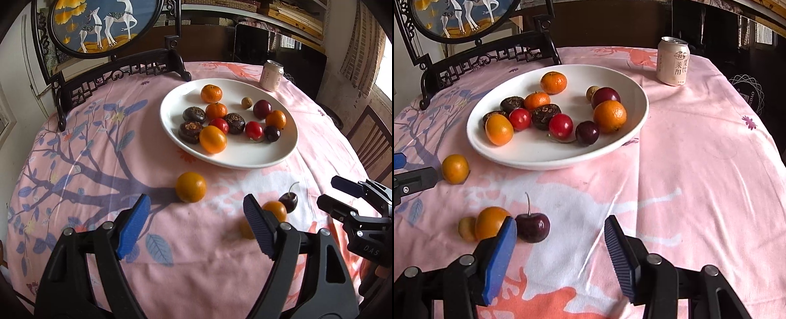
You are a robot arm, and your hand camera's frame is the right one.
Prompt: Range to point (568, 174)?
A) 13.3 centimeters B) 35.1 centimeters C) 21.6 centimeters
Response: C) 21.6 centimeters

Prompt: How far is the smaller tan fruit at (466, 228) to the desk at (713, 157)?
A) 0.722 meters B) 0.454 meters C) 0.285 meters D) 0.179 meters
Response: C) 0.285 meters

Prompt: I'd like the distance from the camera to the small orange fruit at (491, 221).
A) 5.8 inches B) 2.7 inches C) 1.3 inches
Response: A) 5.8 inches

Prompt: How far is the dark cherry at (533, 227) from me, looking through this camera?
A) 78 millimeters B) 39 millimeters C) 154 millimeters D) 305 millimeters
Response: C) 154 millimeters

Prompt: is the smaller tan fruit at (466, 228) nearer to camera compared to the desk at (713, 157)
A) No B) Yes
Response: B) Yes

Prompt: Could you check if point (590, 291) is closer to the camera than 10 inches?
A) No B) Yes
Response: B) Yes

